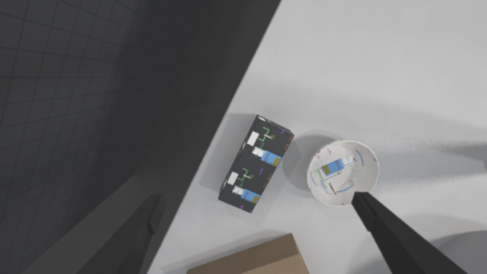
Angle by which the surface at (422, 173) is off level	0 deg
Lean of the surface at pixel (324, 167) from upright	90 deg
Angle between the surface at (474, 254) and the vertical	7 deg
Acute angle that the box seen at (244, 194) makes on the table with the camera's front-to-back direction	26 deg
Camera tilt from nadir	15 deg
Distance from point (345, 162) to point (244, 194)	0.17 m
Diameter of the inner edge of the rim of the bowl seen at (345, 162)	0.11 m
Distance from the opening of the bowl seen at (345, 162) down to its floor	0.03 m
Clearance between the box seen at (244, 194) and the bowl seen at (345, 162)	0.04 m
